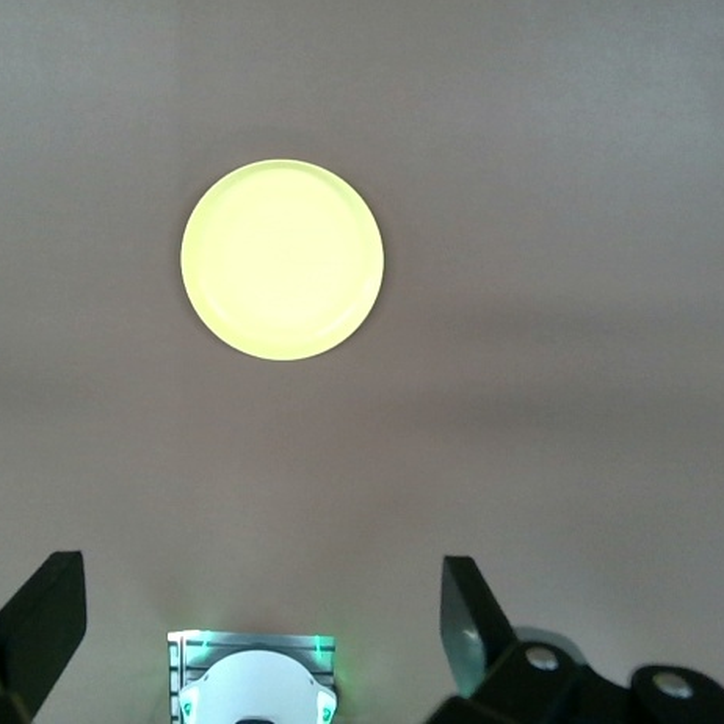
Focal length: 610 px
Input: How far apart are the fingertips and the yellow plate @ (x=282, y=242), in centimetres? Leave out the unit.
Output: 42.8
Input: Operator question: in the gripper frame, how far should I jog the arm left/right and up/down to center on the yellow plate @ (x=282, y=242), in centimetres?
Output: 1.0 left, then 11.3 up
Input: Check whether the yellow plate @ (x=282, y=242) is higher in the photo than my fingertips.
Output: yes
